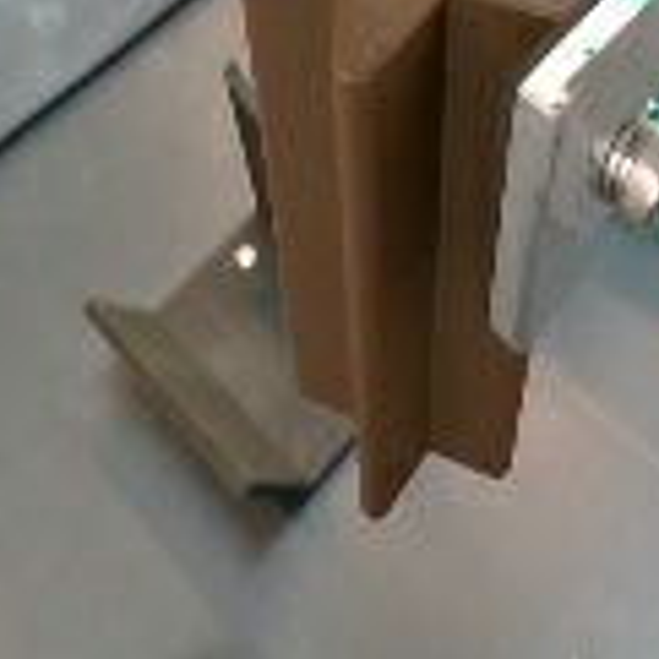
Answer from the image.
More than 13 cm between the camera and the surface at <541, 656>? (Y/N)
Y
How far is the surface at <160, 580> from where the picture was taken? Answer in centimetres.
36.0 cm
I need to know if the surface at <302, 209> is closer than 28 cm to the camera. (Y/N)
Y
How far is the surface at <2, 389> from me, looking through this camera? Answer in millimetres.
433 mm
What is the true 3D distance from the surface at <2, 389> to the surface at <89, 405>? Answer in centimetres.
5.1 cm
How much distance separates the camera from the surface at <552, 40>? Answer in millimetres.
106 mm
